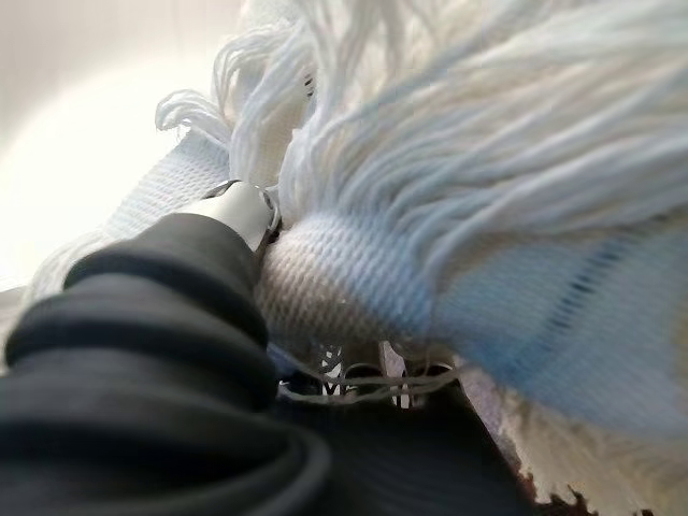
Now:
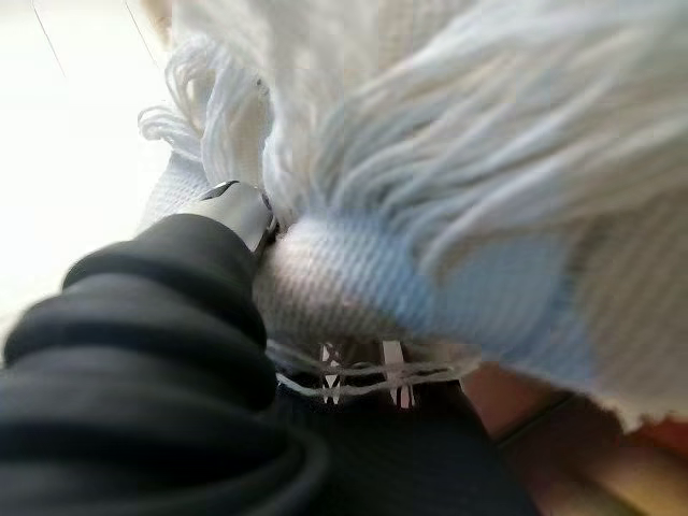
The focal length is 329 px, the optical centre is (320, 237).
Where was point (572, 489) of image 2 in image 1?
out of view
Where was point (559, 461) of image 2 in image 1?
out of view
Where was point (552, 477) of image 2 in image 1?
out of view
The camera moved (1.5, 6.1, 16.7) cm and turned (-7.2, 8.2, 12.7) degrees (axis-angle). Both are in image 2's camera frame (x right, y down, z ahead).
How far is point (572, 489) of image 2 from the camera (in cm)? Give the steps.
In image 1: out of view, so can't triangulate
Estimated depth ~ 71.5 cm
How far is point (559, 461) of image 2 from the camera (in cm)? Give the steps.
In image 1: out of view, so can't triangulate
Estimated depth ~ 78.4 cm
